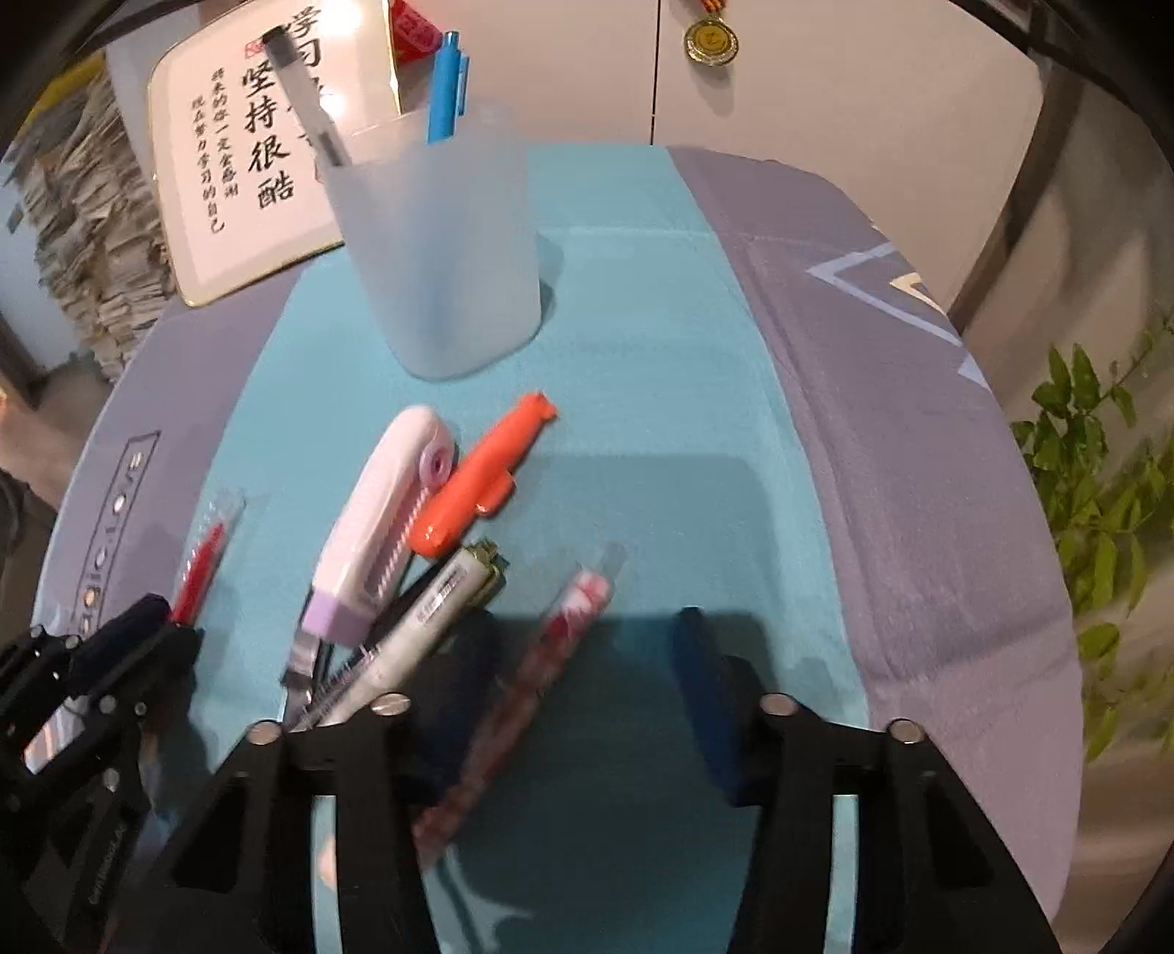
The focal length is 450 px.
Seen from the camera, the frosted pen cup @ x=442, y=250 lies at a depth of 4.8 inches.
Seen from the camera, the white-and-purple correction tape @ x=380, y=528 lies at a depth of 4.6 inches.
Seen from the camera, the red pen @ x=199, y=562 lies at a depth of 5.0 inches.
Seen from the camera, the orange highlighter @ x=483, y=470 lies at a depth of 5.5 inches.
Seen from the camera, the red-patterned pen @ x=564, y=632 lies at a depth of 4.7 inches.
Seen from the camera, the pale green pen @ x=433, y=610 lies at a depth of 4.5 inches.
